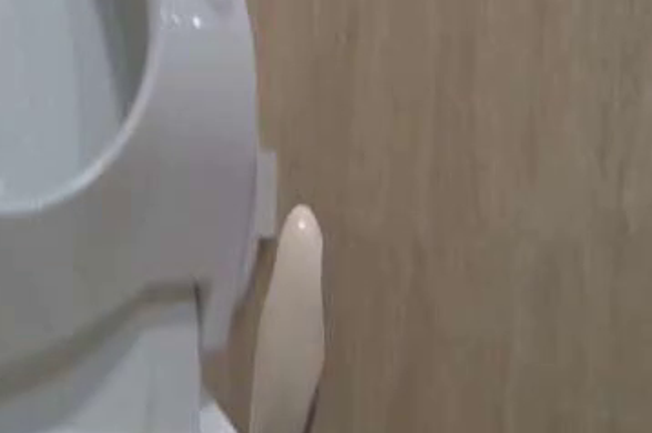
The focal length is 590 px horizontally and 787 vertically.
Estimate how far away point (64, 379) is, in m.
0.36
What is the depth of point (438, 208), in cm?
67.8
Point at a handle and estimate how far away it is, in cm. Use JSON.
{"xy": [288, 332], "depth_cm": 17.8}
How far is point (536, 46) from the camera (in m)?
0.60
